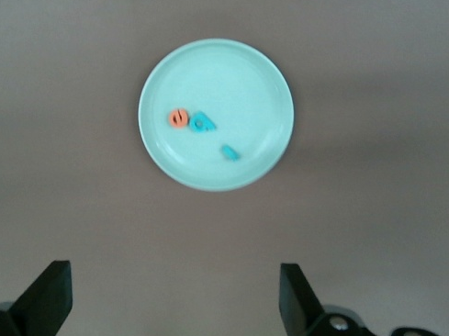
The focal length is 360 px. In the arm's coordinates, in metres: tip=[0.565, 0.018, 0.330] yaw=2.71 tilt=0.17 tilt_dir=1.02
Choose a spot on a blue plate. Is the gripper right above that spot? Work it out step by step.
Blue plate: at (219, 78)
Spot straight below the gripper: (196, 118)
Error right in the image ~ 0.030 m
Error up in the image ~ 0.051 m
Image right, in the arm's axes = (cos(yaw), sin(yaw)) = (cos(2.71), sin(2.71)) = (-0.908, 0.418)
Image up, in the arm's axes = (-sin(yaw), cos(yaw)) = (-0.418, -0.908)
Move = error right * image right + error up * image up = 0.030 * (-0.908, 0.418) + 0.051 * (-0.418, -0.908) = (-0.049, -0.034) m
Target = tip + move = (0.565, 0.018) + (-0.049, -0.034) = (0.516, -0.016) m
Length of the move = sqrt((-0.049)**2 + (-0.034)**2) = 0.060 m
Lined up (within 0.02 m)? 0.060 >= 0.02, so no
